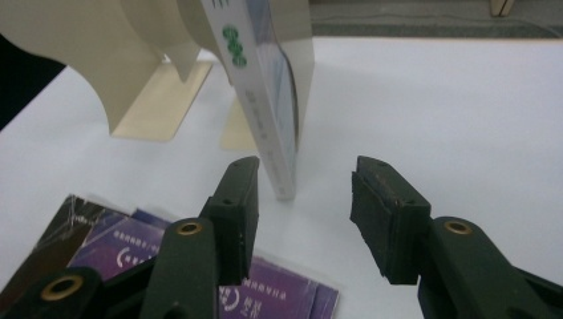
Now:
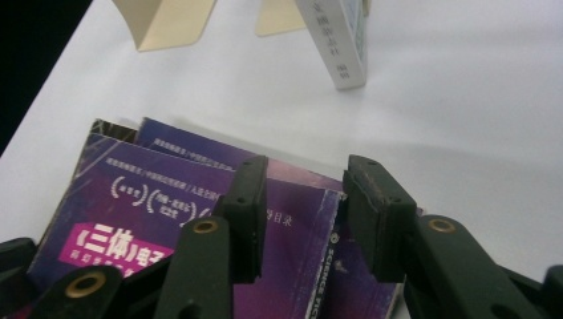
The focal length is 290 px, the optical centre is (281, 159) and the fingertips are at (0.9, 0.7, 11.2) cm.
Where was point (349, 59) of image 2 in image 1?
[287, 184]
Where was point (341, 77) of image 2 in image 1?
[280, 193]
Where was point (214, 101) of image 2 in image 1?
[184, 194]
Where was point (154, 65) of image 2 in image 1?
[127, 153]
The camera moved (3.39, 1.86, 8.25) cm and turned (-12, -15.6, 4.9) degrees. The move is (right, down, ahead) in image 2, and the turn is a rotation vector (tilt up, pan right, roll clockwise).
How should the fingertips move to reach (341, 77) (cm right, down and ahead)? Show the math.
In image 1: (280, 193)
Lens distortion: small
With the camera's turn undone = (280, 193) rotated by (12, 15.6, -4.9) degrees = (361, 128)
Parallax in y = 128 - 77 = 51 px
Pixels from centre = 128 - 159 = -31 px
Depth = (focal length × move down - pixels from centre × move ahead) / parallax = (290 × 1.86 - (-31) × 8.25) / 51 = (539.4 - (-255.75)) / 51 = 795.15 / 51 = 15.6 cm
Right of the camera = (x - centre x) × depth / focal length = (341 - 281) × 15.6 / 290 = 3.2 cm
Down from the camera = (y - centre y) × depth / focal length = (77 - 159) × 15.6 / 290 = -4.4 cm
From the fingertips = (right, down, depth) - fingertips = (3.2, -4.4, 15.6) - (0.9, 0.7, 11.2) = (2.3, -5.1, 4.4) cm
Would the fingertips close on that exact spot? no
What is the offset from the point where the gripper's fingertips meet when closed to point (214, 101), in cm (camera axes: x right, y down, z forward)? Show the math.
In image 1: (184, 194)
Lens distortion: small
With the camera's turn undone = (184, 194) rotated by (12, 15.6, -4.9) degrees = (267, 137)
Parallax in x = 267 - 214 = 53 px
Pixels from centre = 267 - 281 = -14 px
Depth = (focal length × move right - pixels from centre × move ahead) / parallax = (290 × 3.39 - (-14) × 8.25) / 53 = (983.1 - (-115.5)) / 53 = 1098.6 / 53 = 20.7 cm
Right of the camera = (x - centre x) × depth / focal length = (214 - 281) × 20.7 / 290 = -4.8 cm
Down from the camera = (y - centre y) × depth / focal length = (101 - 159) × 20.7 / 290 = -4.1 cm
From the fingertips = (right, down, depth) - fingertips = (-4.8, -4.1, 20.7) - (0.9, 0.7, 11.2) = (-5.7, -4.8, 9.5) cm
Would the fingertips close on that exact spot? no
